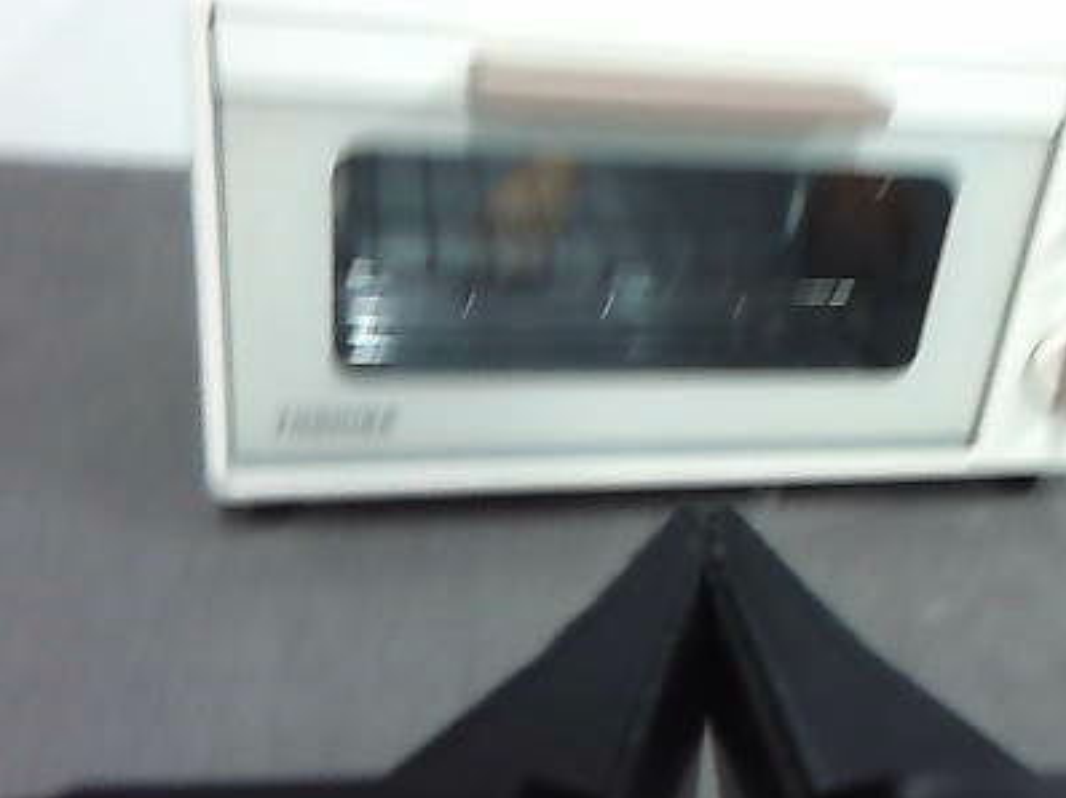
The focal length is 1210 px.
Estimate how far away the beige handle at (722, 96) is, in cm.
39.1
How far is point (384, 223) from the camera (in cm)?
41.1
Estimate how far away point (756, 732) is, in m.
0.091
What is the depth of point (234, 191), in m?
0.386
